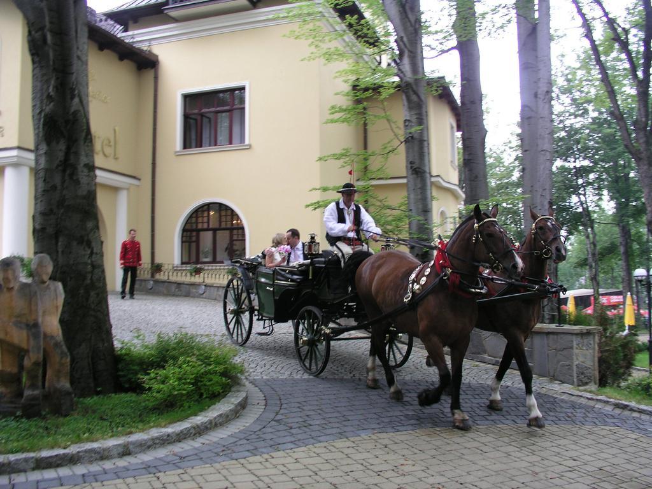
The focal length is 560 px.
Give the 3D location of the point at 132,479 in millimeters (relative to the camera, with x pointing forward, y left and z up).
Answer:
(4102, 1423, -1732)

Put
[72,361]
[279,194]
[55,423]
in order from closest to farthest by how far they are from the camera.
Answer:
[55,423] < [72,361] < [279,194]

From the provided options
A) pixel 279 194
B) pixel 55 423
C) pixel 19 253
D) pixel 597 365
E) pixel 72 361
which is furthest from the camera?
pixel 279 194

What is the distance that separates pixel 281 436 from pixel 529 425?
254 cm

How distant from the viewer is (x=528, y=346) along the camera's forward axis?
8.14 m

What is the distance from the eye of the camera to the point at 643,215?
24.9 meters

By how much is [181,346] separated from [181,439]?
1528mm

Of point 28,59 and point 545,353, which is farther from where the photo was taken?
point 28,59

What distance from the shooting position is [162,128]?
19.7m

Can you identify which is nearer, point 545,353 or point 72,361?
point 72,361

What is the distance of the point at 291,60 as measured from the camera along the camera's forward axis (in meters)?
18.0

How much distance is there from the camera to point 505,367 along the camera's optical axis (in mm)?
6336

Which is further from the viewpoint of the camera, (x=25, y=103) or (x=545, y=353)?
(x=25, y=103)

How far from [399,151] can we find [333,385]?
44.8 feet

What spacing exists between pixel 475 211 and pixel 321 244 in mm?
12040

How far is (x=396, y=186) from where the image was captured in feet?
65.1

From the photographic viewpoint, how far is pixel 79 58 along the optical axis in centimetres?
590

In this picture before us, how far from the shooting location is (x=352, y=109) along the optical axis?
11.5m

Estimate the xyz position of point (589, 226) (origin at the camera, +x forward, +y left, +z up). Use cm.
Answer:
(2673, -1263, 87)

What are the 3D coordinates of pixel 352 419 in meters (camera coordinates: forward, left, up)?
(5.77, -0.27, -1.82)

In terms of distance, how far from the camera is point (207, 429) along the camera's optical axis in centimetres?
527

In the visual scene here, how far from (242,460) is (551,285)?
12.4 ft

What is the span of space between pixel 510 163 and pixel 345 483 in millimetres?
29897
